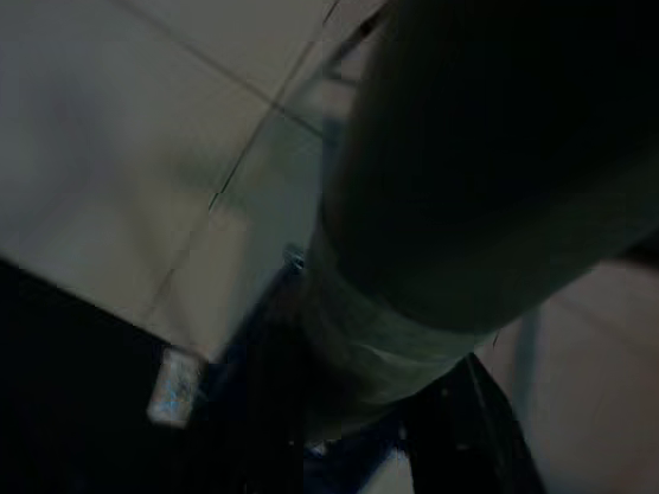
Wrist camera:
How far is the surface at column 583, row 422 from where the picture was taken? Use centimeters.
80.1 centimeters

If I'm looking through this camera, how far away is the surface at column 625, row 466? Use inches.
32.6 inches

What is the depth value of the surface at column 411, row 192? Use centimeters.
5.2 centimeters

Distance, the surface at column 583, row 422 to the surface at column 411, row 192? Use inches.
35.7 inches

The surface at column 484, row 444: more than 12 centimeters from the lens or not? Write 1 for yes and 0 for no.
0

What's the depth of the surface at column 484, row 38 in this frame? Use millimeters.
38 millimeters

